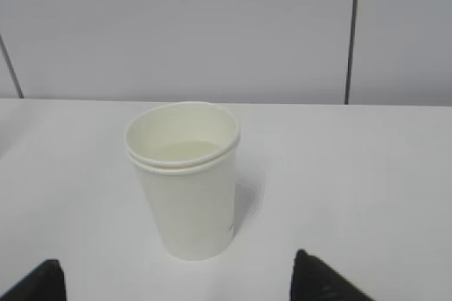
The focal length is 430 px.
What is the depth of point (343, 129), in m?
0.396
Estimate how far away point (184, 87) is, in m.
0.500
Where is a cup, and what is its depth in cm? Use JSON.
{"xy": [185, 178], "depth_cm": 24.0}
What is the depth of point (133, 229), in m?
0.331
